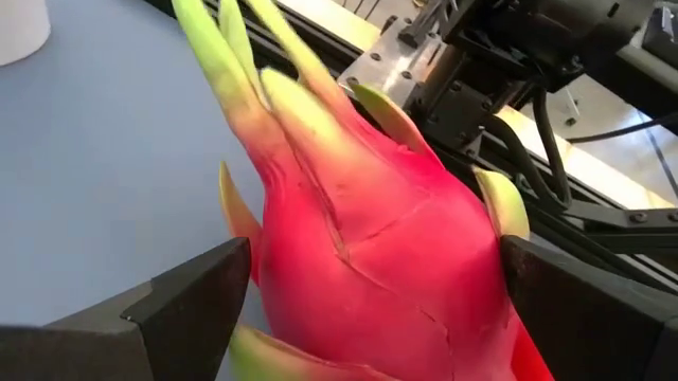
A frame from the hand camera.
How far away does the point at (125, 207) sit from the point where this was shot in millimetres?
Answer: 129 mm
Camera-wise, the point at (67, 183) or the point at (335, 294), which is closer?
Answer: the point at (335, 294)
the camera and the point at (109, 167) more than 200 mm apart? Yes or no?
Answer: no
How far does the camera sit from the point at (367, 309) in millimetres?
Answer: 91 mm
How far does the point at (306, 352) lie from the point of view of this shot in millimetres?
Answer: 94 mm
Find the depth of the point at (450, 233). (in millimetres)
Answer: 96 mm
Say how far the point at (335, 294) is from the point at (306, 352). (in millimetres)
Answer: 19 mm
